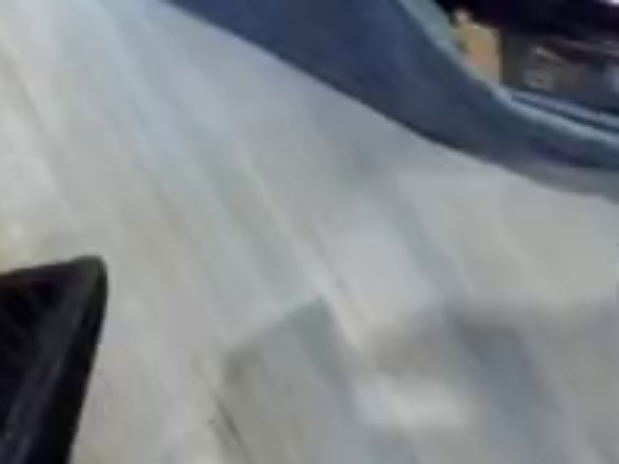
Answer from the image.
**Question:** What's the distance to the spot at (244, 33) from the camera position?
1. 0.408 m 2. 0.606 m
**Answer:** 1

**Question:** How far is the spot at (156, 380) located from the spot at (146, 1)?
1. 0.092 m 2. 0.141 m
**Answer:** 2

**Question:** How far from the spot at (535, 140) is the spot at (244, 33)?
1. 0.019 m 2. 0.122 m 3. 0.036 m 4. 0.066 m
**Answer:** 2

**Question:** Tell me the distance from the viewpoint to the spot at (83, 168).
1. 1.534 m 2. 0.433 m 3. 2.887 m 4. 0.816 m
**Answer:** 2

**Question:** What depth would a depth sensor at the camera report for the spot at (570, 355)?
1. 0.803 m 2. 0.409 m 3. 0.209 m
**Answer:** 2

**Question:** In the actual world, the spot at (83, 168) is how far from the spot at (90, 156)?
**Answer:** 0.005 m.

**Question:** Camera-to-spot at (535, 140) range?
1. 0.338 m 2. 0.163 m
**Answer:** 1

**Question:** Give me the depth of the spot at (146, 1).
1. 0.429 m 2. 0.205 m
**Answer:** 1

